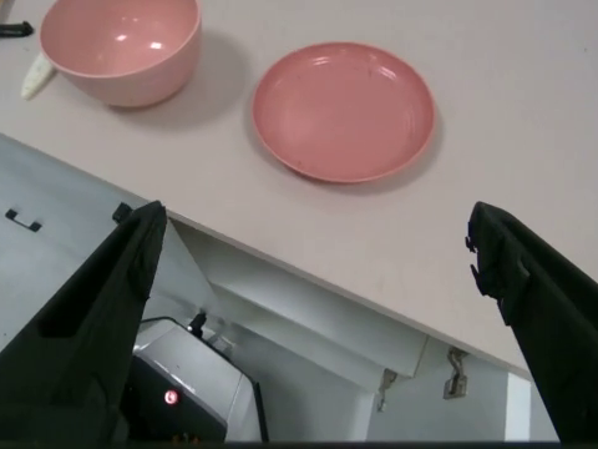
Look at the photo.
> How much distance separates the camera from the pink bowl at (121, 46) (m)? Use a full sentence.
The pink bowl at (121, 46) appears at a camera distance of 0.414 m.
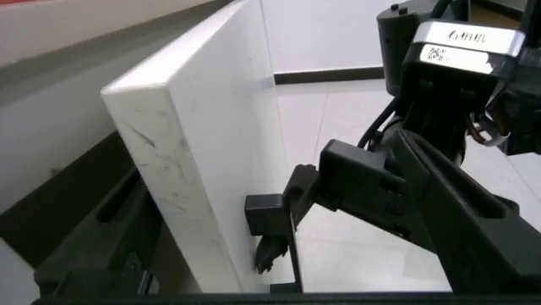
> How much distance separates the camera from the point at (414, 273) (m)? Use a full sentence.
The point at (414, 273) appears at a camera distance of 0.730 m.
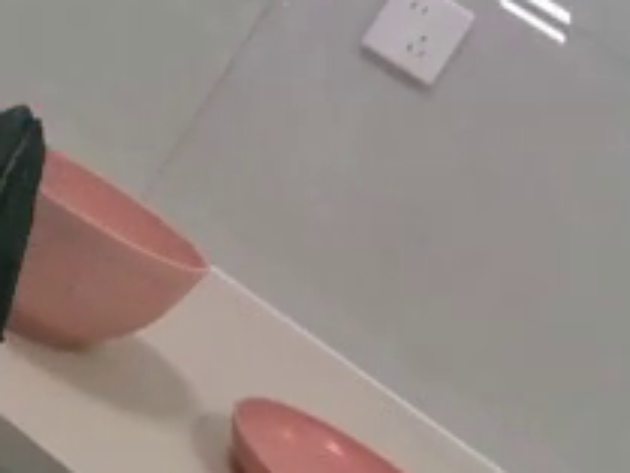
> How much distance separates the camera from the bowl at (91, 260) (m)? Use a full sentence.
The bowl at (91, 260) appears at a camera distance of 0.459 m.
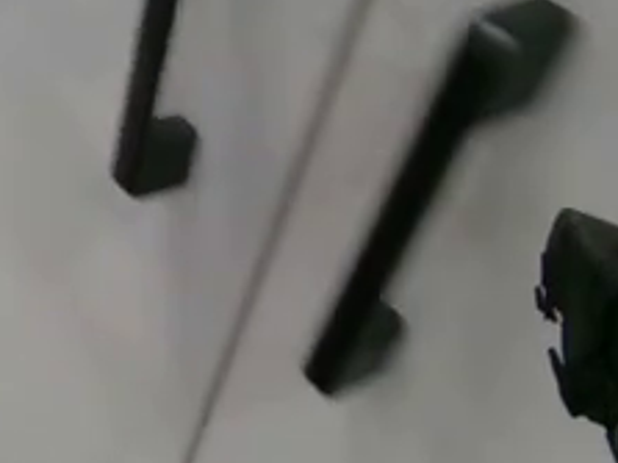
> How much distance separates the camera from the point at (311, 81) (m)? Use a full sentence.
The point at (311, 81) appears at a camera distance of 0.202 m.
